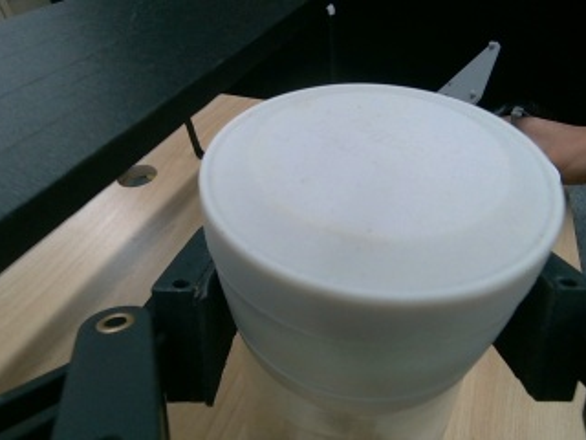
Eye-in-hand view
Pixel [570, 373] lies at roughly 0.07 m from the camera.
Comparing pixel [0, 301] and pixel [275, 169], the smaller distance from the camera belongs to pixel [275, 169].
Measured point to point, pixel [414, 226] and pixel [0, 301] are 0.43 m apart.
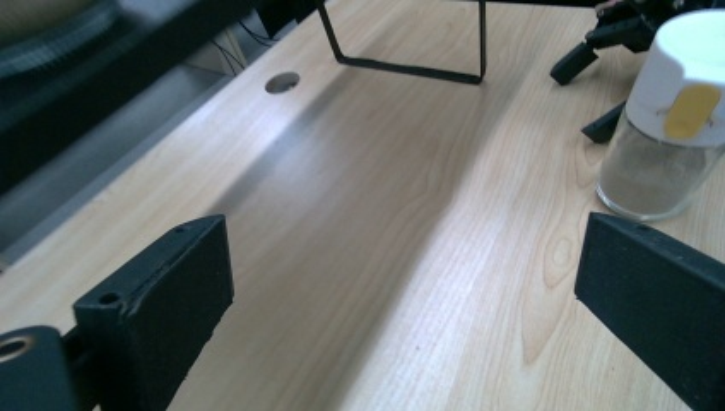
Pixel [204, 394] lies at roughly 0.24 m from the camera.
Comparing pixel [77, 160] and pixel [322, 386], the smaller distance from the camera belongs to pixel [322, 386].
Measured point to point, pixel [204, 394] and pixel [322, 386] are 0.08 m apart.
